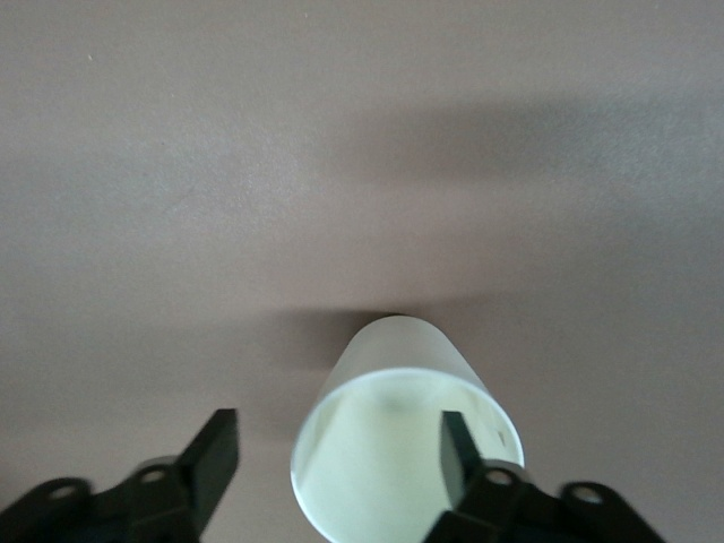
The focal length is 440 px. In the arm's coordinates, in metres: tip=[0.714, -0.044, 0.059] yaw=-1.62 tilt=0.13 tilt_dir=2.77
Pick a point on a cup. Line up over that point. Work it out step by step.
Cup: pixel (368, 483)
Spot straight below the gripper: (350, 370)
Offset right in the image ≈ 0.011 m
Offset up in the image ≈ -0.023 m
Image right, in the arm's axes = (cos(yaw), sin(yaw)) = (cos(-1.62), sin(-1.62)) = (-0.049, -0.999)
Image up, in the arm's axes = (-sin(yaw), cos(yaw)) = (0.999, -0.049)
Move = offset right × image right + offset up × image up = 0.011 × (-0.049, -0.999) + (-0.023) × (0.999, -0.049) = (-0.024, -0.010) m
New position = tip + move = (0.714, -0.044) + (-0.024, -0.010) = (0.690, -0.054) m
Length of the move = √((-0.024)² + (-0.010)²) = 0.026 m
Already lined up (within 0.02 m)? 0.026 ≥ 0.02, so no
